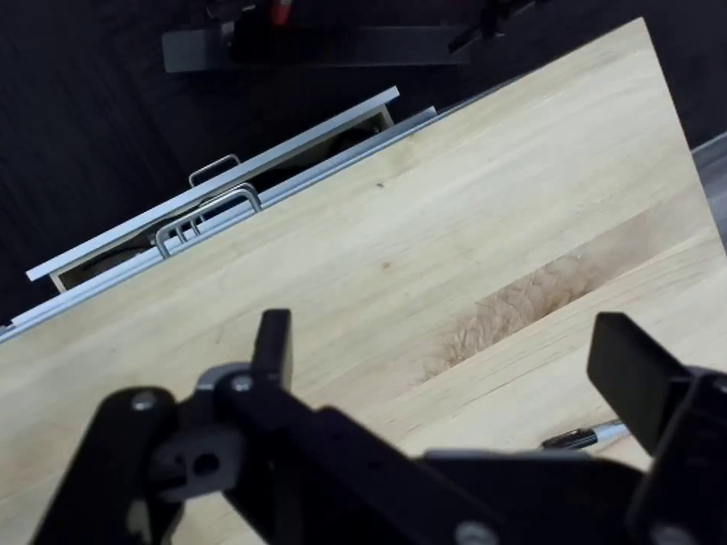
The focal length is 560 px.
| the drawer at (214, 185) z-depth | 100.7 cm |
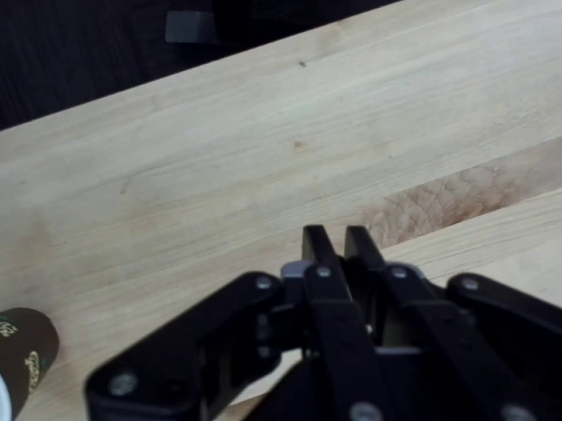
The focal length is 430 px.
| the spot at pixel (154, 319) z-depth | 35.6 cm |
